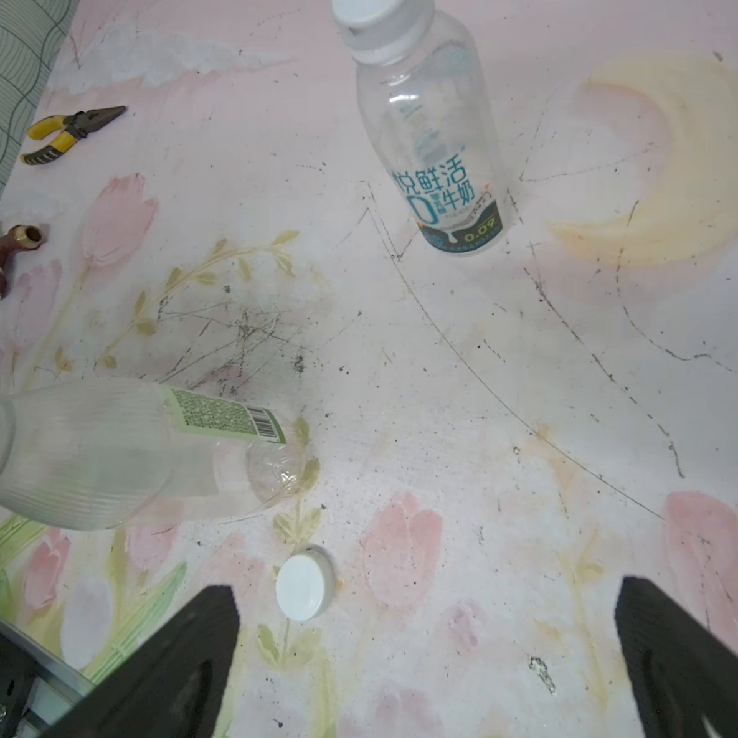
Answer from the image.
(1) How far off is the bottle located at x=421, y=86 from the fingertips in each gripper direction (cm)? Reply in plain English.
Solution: Measured from the fingertips in the gripper frame, the bottle located at x=421, y=86 lies 0 centimeters left, 11 centimeters up and 16 centimeters forward.
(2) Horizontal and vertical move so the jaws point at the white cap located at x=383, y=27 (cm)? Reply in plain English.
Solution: Pointing the fingers straight at the white cap located at x=383, y=27 calls for a shift of 2 centimeters left and 13 centimeters up.
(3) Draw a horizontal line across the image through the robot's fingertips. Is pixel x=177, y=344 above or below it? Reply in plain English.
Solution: Pixel x=177, y=344 appears above the robot's fingertips in the image.
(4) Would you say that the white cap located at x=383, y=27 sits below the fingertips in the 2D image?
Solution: No.
